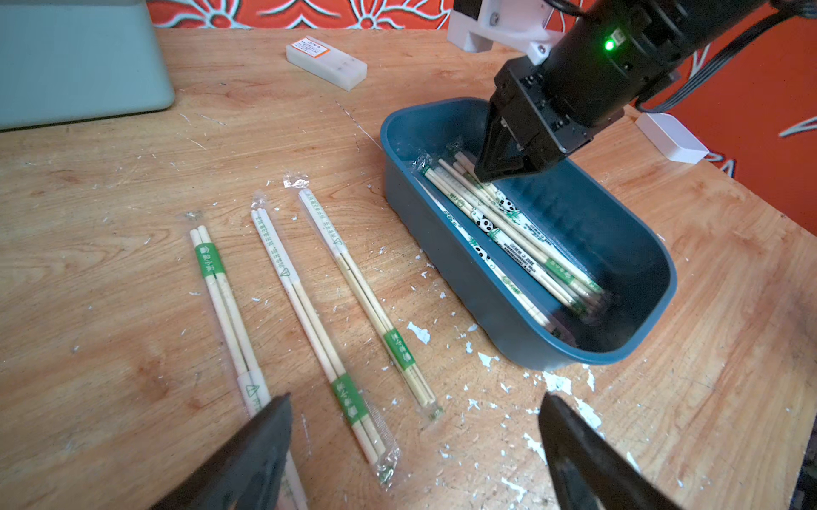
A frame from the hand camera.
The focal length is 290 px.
What is the real-world size of the small white block seen at (310, 54) at its longest? In mm, please. A rough figure will do. Just the number. -> 102
